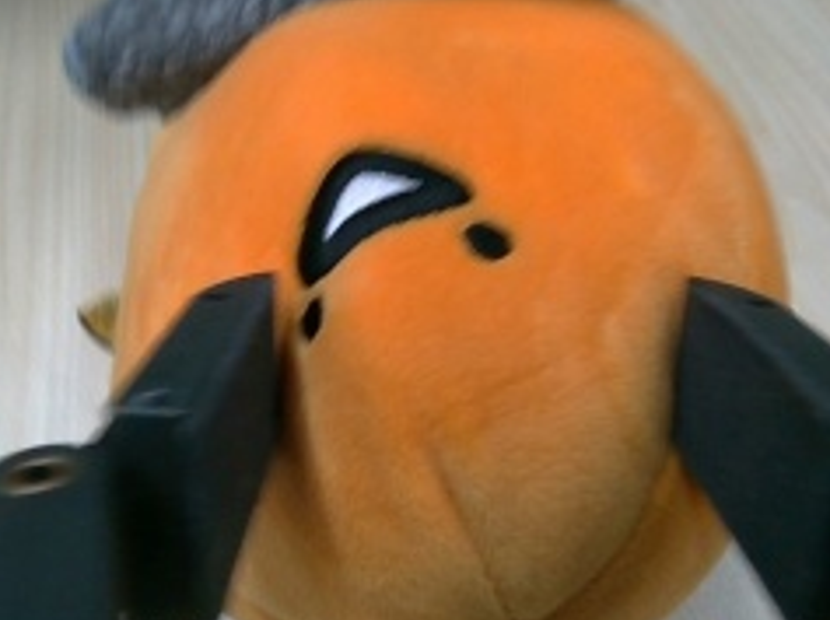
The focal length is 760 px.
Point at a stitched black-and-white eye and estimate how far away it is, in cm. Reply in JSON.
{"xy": [376, 204], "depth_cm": 9.8}
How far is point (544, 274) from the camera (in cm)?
9.4
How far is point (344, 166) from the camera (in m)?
0.102
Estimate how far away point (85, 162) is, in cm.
23.9
